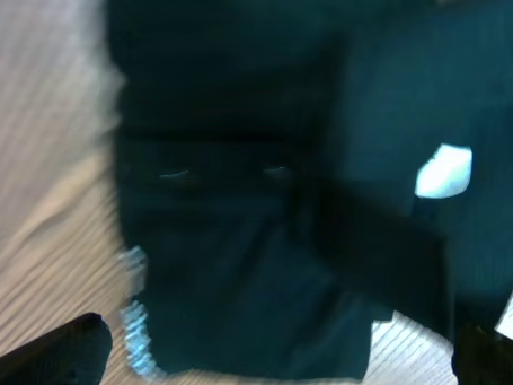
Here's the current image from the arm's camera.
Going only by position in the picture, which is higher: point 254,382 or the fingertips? In the picture, the fingertips appear higher than point 254,382.
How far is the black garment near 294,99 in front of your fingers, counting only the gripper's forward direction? 0.13 meters more.
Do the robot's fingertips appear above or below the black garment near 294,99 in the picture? The robot's fingertips appear below the black garment near 294,99 in the picture.
